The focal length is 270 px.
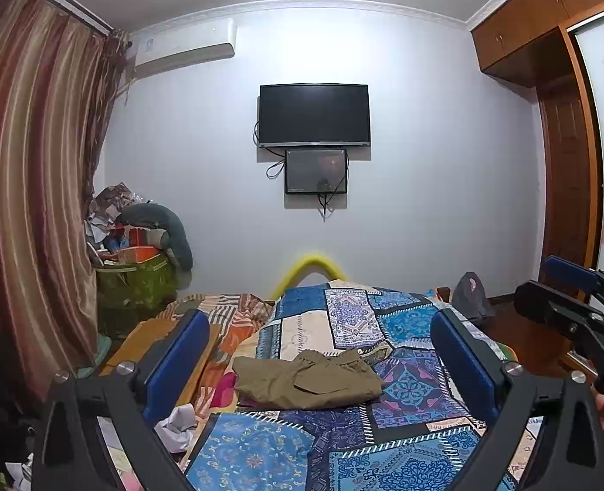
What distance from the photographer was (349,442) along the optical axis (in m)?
0.370

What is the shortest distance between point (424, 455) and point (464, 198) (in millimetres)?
1942

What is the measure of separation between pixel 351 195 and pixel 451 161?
2.721 ft

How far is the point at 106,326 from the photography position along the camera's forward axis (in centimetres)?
152.1

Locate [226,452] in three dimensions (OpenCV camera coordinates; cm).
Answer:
(-13.9, 36.3, 35.3)

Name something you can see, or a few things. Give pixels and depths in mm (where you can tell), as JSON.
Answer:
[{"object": "TV", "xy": [314, 114], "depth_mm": 1607}, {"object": "blue patchwork bedspread", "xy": [275, 456], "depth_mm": 359}, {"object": "wardrobe", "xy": [571, 164]}]

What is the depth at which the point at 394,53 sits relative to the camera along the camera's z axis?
5.122 feet

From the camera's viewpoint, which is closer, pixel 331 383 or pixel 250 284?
pixel 331 383

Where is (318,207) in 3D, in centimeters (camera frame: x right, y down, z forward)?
(11.2, -25.3, 179.1)

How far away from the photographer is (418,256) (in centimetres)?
185.2

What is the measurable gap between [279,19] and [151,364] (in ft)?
7.520

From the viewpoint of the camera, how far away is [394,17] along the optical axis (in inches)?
58.67

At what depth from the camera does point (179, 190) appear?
1773 mm

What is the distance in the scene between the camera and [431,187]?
175.2cm

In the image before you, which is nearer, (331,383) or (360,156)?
(331,383)

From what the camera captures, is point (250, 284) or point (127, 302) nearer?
point (127, 302)

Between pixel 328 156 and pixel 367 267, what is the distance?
2.675 feet

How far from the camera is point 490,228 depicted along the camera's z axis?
180.7 centimetres
